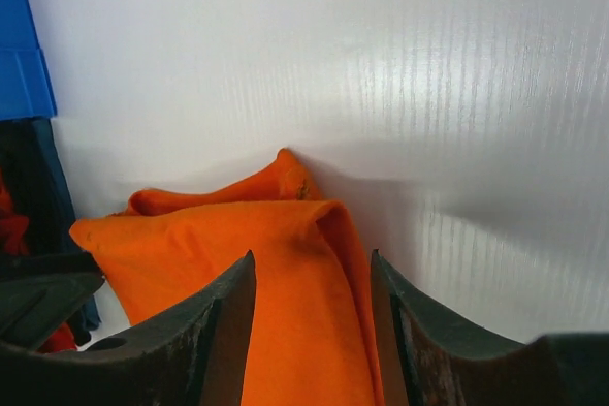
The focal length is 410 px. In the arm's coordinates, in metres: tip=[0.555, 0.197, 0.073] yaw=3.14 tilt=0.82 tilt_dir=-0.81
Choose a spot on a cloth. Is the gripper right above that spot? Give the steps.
Cloth: pixel (313, 395)
Spot straight below the gripper: (380, 225)
Gap right in the picture ≈ -0.022 m
Gap up in the picture ≈ -0.089 m
Picture right, in the arm's axes = (cos(yaw), sin(yaw)) = (cos(3.14), sin(3.14)) = (-1.000, 0.002)
Picture up, in the arm's axes = (-sin(yaw), cos(yaw)) = (-0.002, -1.000)
Move = gap right × picture right + gap up × picture up = -0.022 × (-1.000, 0.002) + (-0.089) × (-0.002, -1.000) = (0.022, 0.089) m
Target = tip + move = (0.555, 0.197) + (0.022, 0.089) = (0.577, 0.286) m
Distance to move = √(0.022² + 0.089²) = 0.092 m
Lined up (within 0.02 m)? 0.092 ≥ 0.02, so no
